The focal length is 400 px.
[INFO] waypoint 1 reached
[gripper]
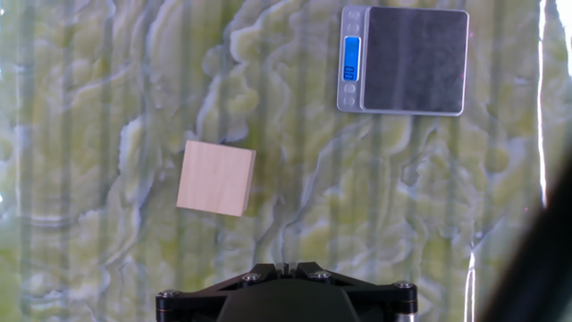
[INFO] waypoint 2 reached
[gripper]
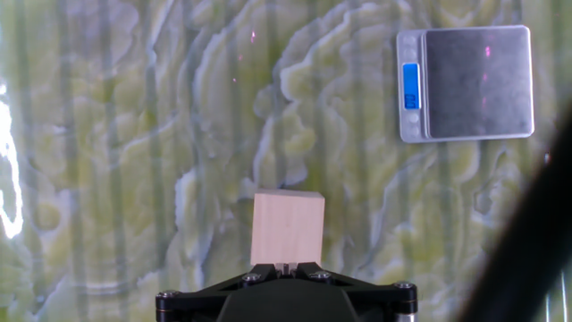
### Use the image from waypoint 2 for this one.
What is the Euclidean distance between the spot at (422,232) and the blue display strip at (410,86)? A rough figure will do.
14cm

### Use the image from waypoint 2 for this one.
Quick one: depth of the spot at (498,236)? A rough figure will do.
40cm

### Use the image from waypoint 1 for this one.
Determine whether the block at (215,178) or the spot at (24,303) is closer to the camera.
The block at (215,178)

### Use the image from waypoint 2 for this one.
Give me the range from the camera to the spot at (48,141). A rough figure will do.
39cm

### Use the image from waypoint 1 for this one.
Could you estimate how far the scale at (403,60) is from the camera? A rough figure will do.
40cm

